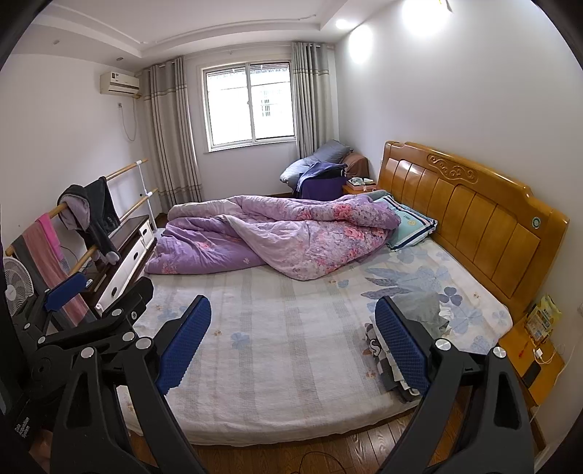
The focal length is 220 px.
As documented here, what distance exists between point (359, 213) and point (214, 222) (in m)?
0.971

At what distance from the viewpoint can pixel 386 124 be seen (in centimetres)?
192.9

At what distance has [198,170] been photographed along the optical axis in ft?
10.122

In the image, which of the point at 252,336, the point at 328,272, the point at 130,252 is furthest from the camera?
the point at 130,252

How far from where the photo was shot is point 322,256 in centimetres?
122.6

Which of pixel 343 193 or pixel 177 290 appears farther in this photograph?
pixel 343 193

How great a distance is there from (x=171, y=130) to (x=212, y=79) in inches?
40.40

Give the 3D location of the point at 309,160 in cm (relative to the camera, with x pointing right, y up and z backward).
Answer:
(24.9, 108.8, -288.8)

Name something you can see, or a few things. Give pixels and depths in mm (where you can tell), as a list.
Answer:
- grey garment [426,314]: 625 mm
- nightstand [528,350]
- striped pillow [412,226]: 1394 mm
- crumpled purple floral quilt [277,233]: 1351 mm
- bed [292,383]: 726 mm

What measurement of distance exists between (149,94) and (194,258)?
297.9 cm

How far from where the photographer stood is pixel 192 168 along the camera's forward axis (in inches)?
118.30

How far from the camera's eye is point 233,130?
3.090 meters

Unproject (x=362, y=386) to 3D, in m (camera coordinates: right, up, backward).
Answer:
(0.267, -0.539, -0.679)

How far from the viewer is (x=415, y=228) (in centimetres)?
137.1

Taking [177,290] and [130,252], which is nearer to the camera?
[177,290]

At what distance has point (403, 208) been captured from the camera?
1.609 metres

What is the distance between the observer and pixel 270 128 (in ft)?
10.396

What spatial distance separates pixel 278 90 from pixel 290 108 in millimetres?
339
